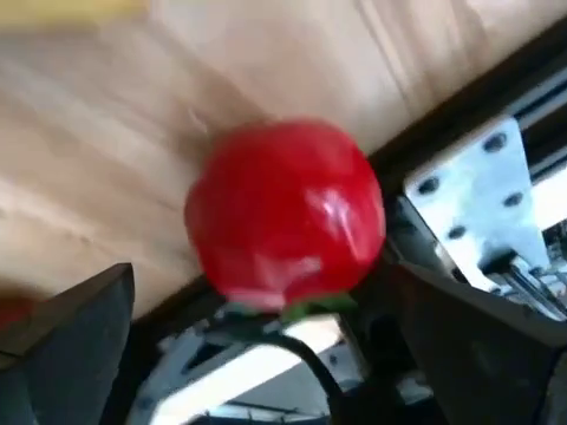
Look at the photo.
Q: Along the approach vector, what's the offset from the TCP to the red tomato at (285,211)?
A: In the gripper's forward direction, the gap from the tips to the red tomato at (285,211) measures 1.1 centimetres.
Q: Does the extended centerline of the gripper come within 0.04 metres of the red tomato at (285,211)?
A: yes
